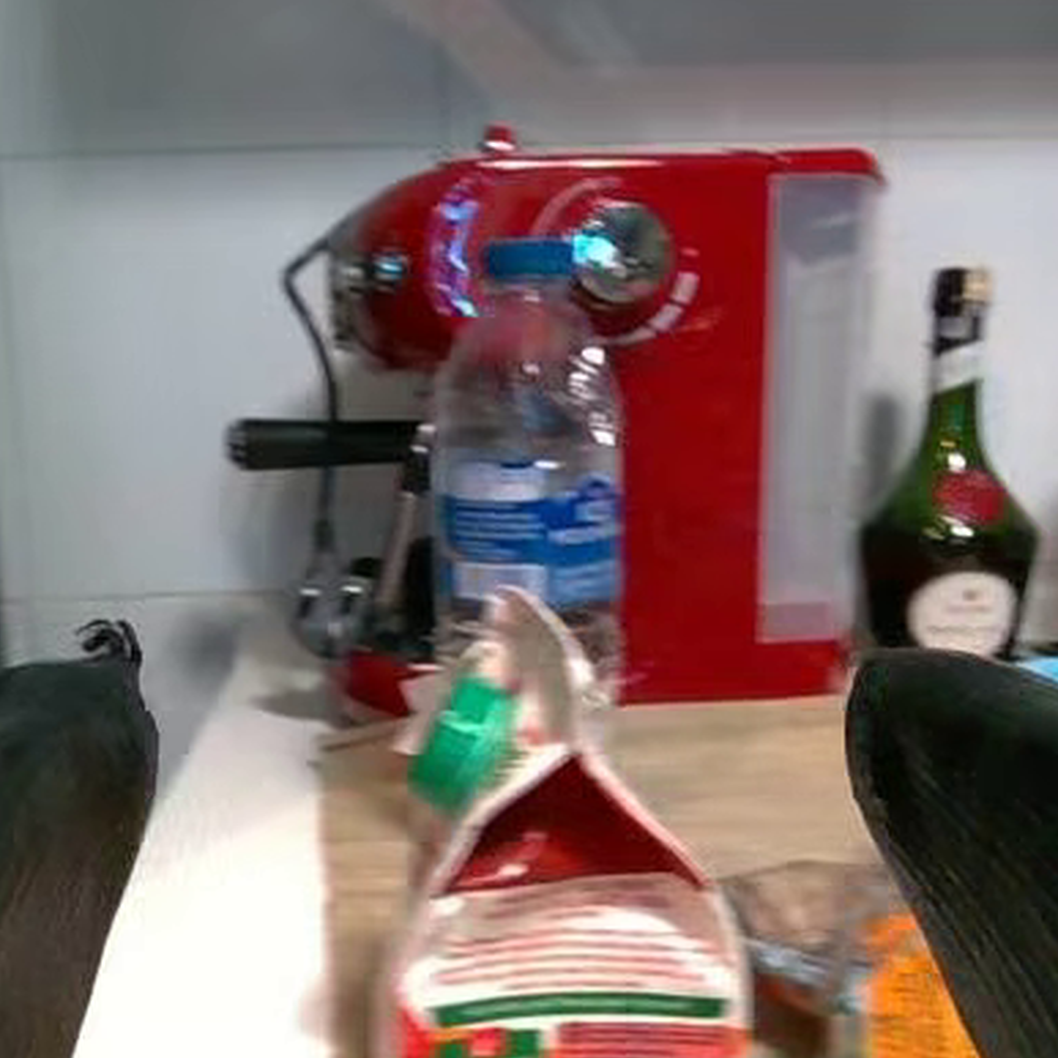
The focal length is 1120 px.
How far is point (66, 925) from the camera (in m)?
0.077
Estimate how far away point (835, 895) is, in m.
0.272
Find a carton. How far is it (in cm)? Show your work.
Position in the image: (567, 1018)
Opposite edges: (406, 918), (714, 888)
Span in pixels = sqrt((714 - 406)^2 + (918 - 888)^2) = 309 px
Physical span: about 5.9 cm
Depth = focal length * physical span / span in pixels = 1120 * 5.9 / 309 = 21.4 cm
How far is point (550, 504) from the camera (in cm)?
35.2
